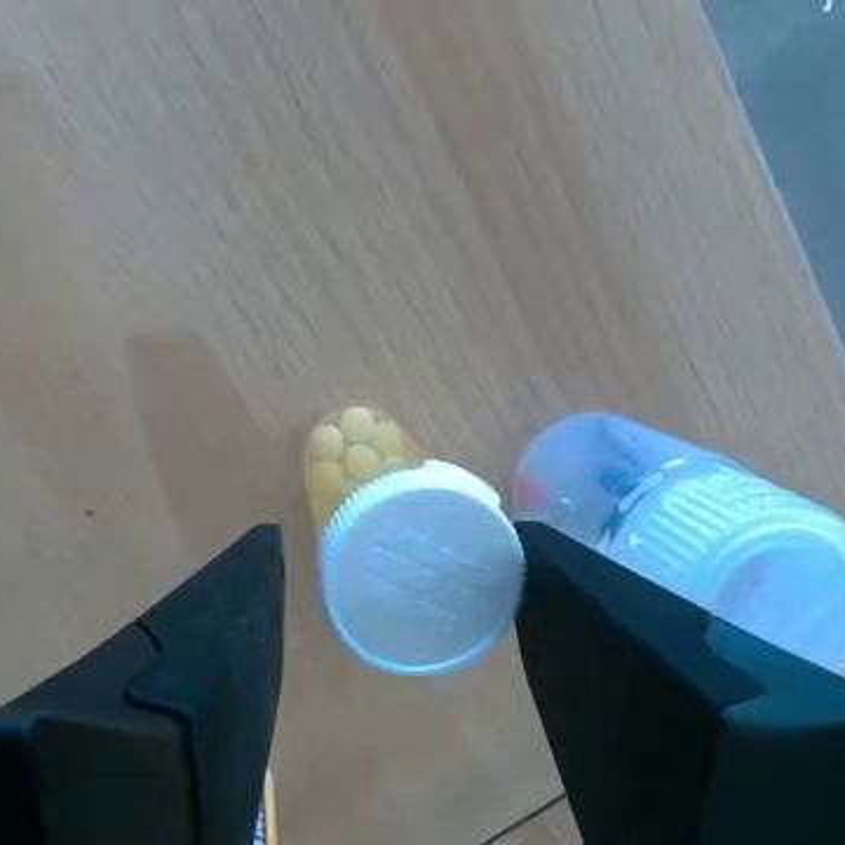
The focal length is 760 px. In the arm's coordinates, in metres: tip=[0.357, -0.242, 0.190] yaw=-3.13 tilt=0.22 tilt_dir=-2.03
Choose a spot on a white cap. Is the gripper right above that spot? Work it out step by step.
White cap: pixel (423, 555)
Going straight down, the gripper lands at: (410, 554)
Offset right in the image ≈ -0.001 m
Offset up in the image ≈ 0.005 m
Image right, in the arm's axes = (cos(yaw), sin(yaw)) = (cos(-3.13), sin(-3.13)) = (-1.000, -0.012)
Image up, in the arm's axes = (-sin(yaw), cos(yaw)) = (0.012, -1.000)
Move = offset right × image right + offset up × image up = -0.001 × (-1.000, -0.012) + 0.005 × (0.012, -1.000) = (0.001, -0.005) m
Target = tip + move = (0.357, -0.242) + (0.001, -0.005) = (0.358, -0.247) m
Distance to move = √(0.001² + (-0.005)²) = 0.005 m
Lined up (within 0.02 m)? 0.005 < 0.02, so yes
